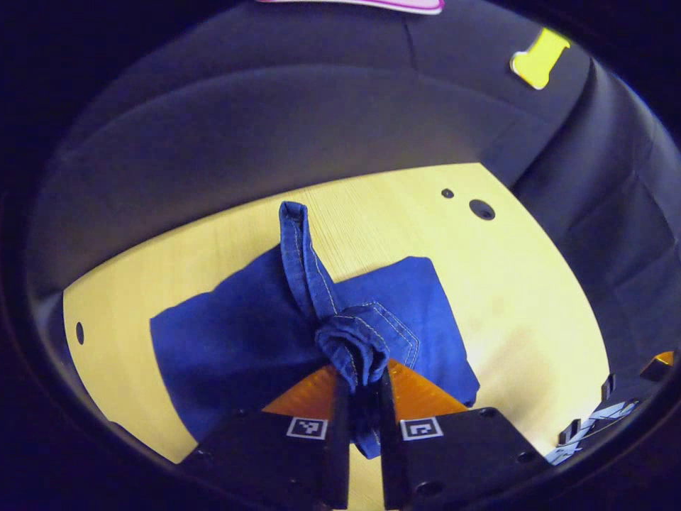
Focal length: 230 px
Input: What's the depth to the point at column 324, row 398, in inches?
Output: Approx. 3.3 inches
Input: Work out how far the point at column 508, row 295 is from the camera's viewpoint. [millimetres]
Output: Approx. 303 millimetres
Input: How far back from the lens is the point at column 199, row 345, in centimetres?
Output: Approx. 18.0 centimetres
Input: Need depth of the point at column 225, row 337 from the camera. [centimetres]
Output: Approx. 19.1 centimetres
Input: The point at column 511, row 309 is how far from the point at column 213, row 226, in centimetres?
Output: Approx. 49.5 centimetres
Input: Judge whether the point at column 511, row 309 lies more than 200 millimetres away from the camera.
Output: Yes
